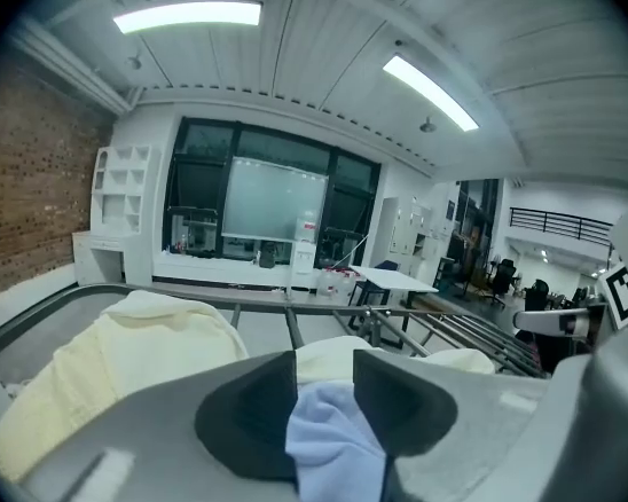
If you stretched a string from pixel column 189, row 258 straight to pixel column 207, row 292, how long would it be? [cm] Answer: 69 centimeters
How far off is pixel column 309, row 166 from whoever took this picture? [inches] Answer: Roughly 114 inches.
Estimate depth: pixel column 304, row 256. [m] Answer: About 2.42 meters.
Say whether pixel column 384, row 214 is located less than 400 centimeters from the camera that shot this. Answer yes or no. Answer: Yes.
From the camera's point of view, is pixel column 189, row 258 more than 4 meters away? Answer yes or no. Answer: No.
